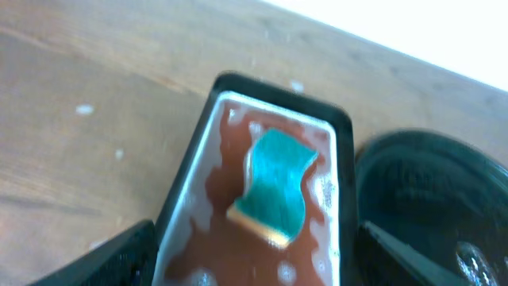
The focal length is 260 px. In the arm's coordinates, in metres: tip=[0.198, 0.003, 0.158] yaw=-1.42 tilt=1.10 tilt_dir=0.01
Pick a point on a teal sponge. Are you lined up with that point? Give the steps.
Teal sponge: at (274, 187)
Spot straight below the gripper: below the picture
Offset right in the picture ≈ 0.056 m
Offset up in the picture ≈ 0.090 m
Picture right, in the arm's axes = (cos(yaw), sin(yaw)) = (cos(-1.42), sin(-1.42)) = (0.150, -0.989)
Picture up, in the arm's axes = (-sin(yaw), cos(yaw)) = (0.989, 0.150)
Move = offset right * picture right + offset up * picture up = 0.056 * (0.150, -0.989) + 0.090 * (0.989, 0.150) = (0.097, -0.042) m
New position = tip + move = (0.198, 0.003) + (0.097, -0.042) = (0.295, -0.039) m
Length of the move = sqrt(0.097^2 + (-0.042)^2) = 0.106 m
Lined up (within 0.02 m)? 0.106 >= 0.02, so no
